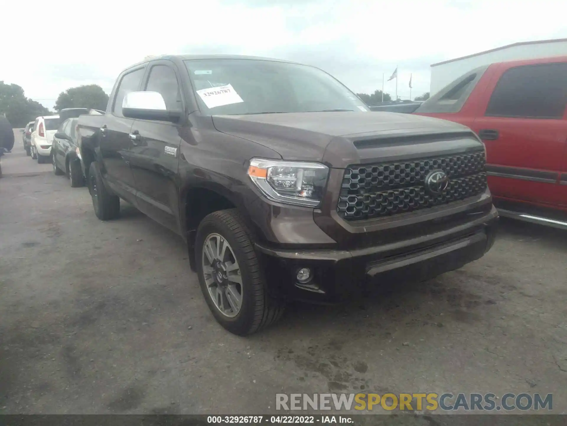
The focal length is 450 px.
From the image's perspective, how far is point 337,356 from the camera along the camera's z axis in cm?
264

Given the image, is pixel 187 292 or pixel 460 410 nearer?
pixel 460 410

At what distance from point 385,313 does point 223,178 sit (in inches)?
57.5

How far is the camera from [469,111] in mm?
4578

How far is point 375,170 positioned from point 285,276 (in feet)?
2.39

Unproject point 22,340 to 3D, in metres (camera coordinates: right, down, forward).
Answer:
(-1.67, 0.82, 2.88)

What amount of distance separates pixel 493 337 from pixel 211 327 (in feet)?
5.84

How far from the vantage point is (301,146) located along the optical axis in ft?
7.87

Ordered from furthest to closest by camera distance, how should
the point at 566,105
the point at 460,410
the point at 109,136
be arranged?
the point at 109,136, the point at 566,105, the point at 460,410

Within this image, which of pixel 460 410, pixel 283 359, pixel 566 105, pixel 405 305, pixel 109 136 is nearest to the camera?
pixel 460 410

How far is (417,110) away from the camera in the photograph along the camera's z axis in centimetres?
524

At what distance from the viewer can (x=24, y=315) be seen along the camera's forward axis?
3219 millimetres

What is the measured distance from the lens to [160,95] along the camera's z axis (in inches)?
130

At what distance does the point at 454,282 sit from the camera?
3.53 m

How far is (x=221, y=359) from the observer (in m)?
2.62

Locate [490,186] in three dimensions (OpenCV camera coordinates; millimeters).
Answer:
(2037, -260, 4422)

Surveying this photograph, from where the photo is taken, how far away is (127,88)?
186 inches

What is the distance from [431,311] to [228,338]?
140 cm

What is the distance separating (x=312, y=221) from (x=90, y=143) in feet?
13.2

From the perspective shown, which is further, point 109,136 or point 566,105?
point 109,136

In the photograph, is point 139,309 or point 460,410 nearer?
point 460,410

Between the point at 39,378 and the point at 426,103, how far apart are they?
4.62m

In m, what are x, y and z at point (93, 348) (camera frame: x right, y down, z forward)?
(-1.17, 0.84, 2.77)
